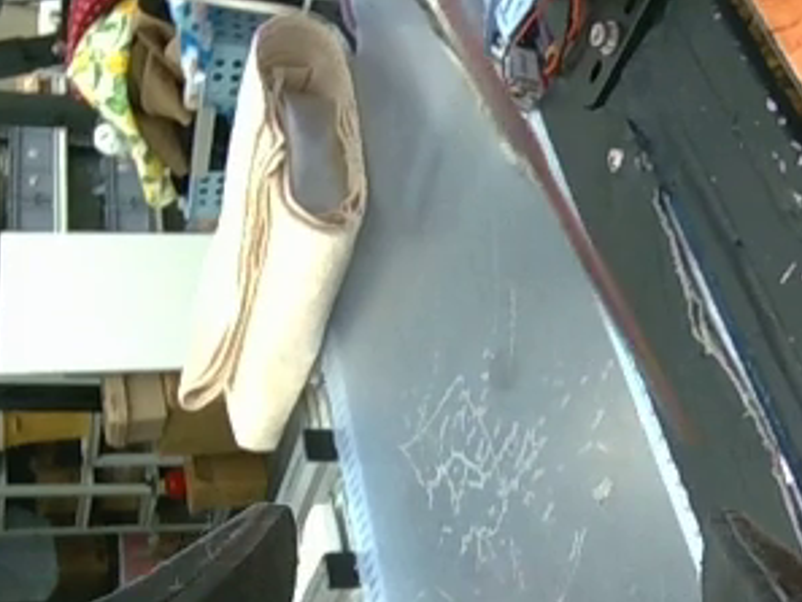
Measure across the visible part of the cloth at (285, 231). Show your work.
Actual span ≈ 36.4 cm
Edge pixels: (241, 445), (328, 24)
Span in the image = √((328 − 241)² + (445 − 24)²) = 430 px
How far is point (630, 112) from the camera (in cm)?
44.2
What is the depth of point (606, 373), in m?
0.456
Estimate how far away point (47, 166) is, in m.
4.133
